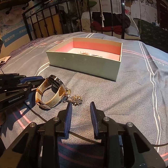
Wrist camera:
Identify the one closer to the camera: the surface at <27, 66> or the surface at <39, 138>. The surface at <39, 138>.
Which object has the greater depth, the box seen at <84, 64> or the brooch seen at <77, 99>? The box.
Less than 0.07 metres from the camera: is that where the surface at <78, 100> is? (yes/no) No.
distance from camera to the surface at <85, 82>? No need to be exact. 0.17 metres.
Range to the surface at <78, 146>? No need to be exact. 0.08 metres.
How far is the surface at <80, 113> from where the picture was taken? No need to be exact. 0.12 metres.
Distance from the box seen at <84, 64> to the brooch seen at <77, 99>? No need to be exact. 0.08 metres.
